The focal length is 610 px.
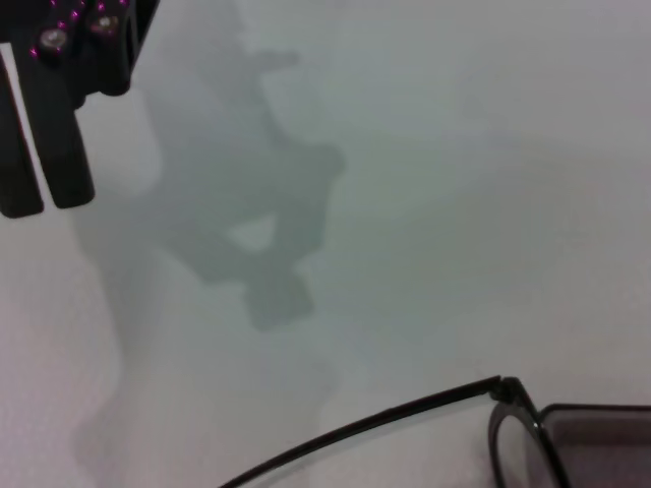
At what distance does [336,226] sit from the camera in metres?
0.286

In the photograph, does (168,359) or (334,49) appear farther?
(334,49)

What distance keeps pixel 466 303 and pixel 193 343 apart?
0.119 meters

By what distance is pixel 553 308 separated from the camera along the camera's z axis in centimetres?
27.3

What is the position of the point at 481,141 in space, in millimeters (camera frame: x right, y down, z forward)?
(77, -54, 321)

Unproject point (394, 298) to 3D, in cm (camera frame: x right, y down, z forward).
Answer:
(2.7, 2.3, 27.2)

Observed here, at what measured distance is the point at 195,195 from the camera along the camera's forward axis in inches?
11.38

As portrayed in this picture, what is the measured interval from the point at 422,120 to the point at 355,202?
0.065m

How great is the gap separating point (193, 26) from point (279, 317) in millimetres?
178

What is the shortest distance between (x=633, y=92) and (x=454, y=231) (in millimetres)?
146

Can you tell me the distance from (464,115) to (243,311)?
16.0cm

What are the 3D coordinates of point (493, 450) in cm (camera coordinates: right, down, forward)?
(6.2, 7.9, 23.7)

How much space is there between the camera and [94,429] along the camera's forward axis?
0.766ft

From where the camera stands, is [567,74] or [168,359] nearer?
[168,359]

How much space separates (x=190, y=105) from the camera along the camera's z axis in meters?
0.314

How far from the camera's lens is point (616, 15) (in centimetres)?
37.5

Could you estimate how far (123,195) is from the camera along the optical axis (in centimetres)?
28.6

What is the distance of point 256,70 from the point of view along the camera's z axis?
0.329 m

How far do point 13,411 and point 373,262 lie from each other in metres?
0.157

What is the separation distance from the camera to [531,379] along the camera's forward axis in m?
0.257
